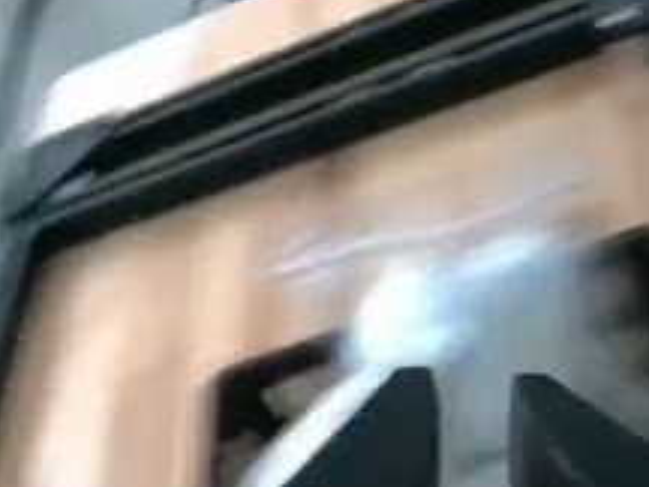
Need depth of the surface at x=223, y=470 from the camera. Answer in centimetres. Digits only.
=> 29
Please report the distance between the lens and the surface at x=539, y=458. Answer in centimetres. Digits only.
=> 8
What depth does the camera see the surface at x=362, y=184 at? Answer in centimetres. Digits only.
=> 43
